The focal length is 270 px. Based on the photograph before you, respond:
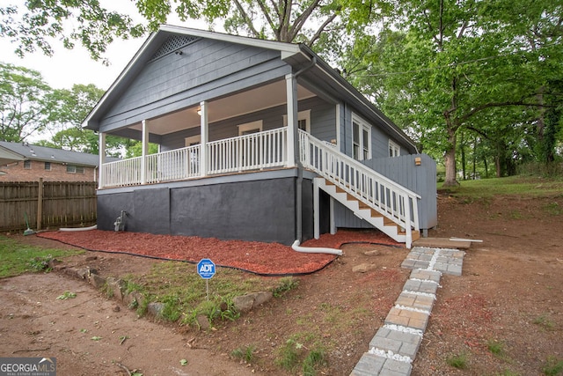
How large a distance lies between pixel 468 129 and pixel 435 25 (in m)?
9.36

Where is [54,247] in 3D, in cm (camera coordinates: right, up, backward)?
(-580, -153, -696)

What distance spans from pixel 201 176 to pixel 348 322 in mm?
5669

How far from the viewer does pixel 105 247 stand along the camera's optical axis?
674cm

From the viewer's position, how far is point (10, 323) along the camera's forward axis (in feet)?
9.87

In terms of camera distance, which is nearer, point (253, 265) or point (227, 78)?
point (253, 265)

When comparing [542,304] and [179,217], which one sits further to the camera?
[179,217]

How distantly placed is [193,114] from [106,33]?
568cm

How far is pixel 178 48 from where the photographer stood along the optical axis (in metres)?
8.35

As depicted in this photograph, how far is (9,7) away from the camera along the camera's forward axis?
941 cm

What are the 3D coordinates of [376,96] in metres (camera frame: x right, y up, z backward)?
(8.01, 7.75, -23.02)

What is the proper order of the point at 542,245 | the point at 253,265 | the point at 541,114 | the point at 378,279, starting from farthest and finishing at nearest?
the point at 541,114 > the point at 542,245 > the point at 253,265 > the point at 378,279

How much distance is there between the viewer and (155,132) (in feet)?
38.8

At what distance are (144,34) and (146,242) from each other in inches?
374

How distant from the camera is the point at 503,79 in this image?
10453mm

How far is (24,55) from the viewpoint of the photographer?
9977 mm

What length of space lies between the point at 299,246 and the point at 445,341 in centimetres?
336

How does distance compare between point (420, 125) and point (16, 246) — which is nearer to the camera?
point (16, 246)

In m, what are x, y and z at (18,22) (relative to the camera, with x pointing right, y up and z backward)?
(-9.38, 5.89, -9.68)

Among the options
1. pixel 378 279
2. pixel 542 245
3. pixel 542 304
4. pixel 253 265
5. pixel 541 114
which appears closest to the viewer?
pixel 542 304

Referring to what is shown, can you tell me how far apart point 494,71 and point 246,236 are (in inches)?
439

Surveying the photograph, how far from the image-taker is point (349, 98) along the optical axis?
25.4ft

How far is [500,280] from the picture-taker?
3.42 m
